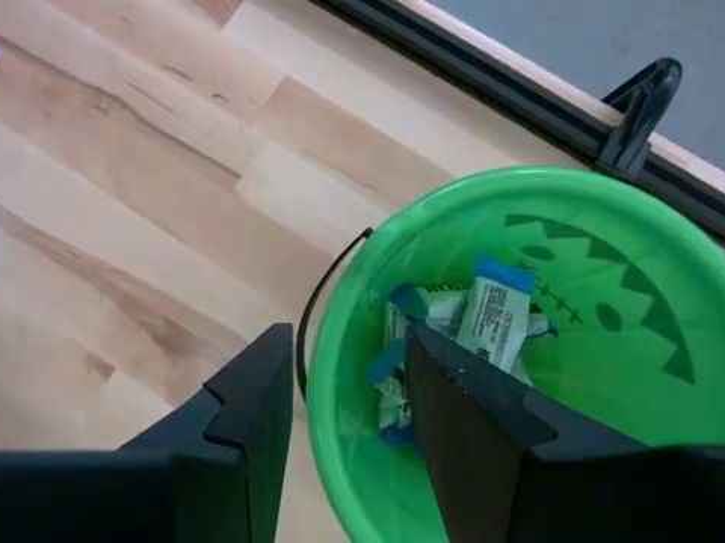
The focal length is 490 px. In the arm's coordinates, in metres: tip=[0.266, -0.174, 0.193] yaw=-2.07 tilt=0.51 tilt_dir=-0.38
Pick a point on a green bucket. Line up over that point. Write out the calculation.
Green bucket: pixel (680, 303)
Where the gripper would land: (355, 347)
Offset right in the picture: about 0.130 m
Offset up in the picture: about 0.017 m
Picture right, in the arm's axes = (cos(yaw), sin(yaw)) = (cos(-2.07), sin(-2.07)) = (-0.479, -0.878)
Picture up, in the arm's axes = (-sin(yaw), cos(yaw)) = (0.878, -0.479)
Move = offset right * picture right + offset up * picture up = 0.130 * (-0.479, -0.878) + 0.017 * (0.878, -0.479) = (-0.047, -0.122) m
Target = tip + move = (0.266, -0.174) + (-0.047, -0.122) = (0.219, -0.296) m
Length of the move = sqrt((-0.047)^2 + (-0.122)^2) = 0.131 m
Lined up before the move (within 0.02 m)? 0.131 >= 0.02, so no
